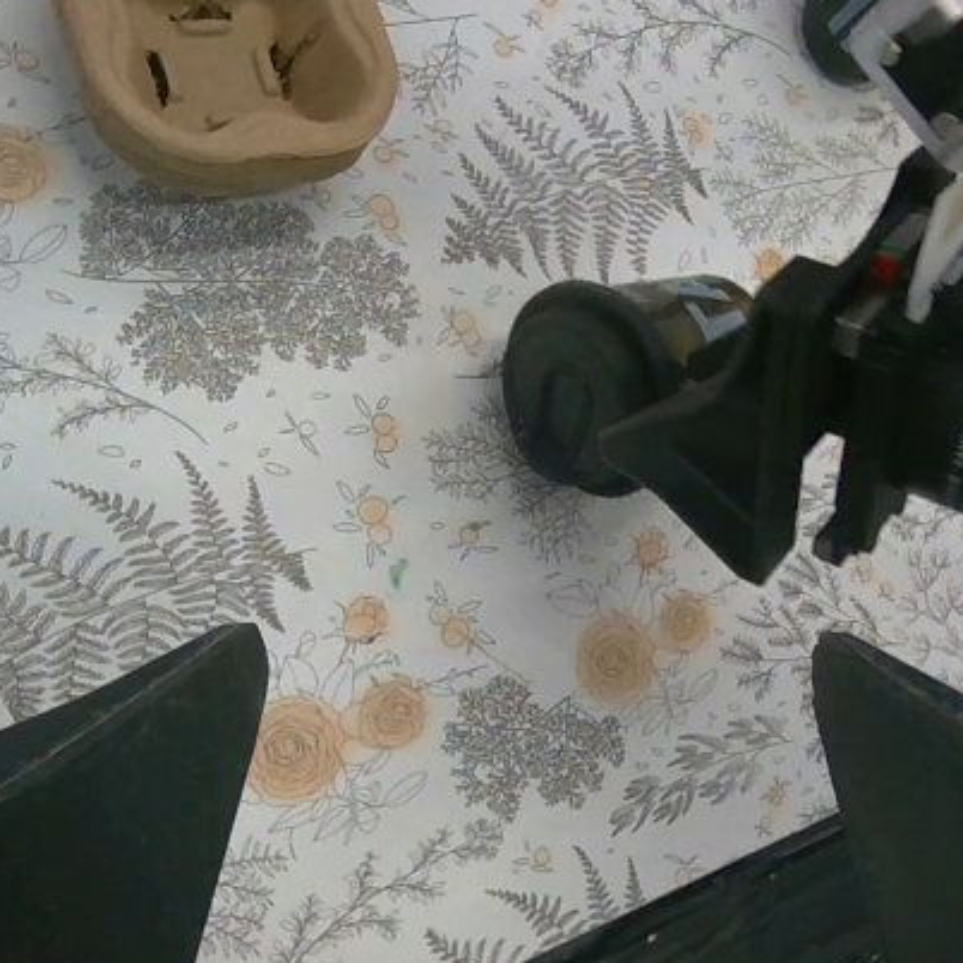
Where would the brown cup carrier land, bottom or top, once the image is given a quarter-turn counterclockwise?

bottom

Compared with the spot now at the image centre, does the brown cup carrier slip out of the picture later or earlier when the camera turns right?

earlier

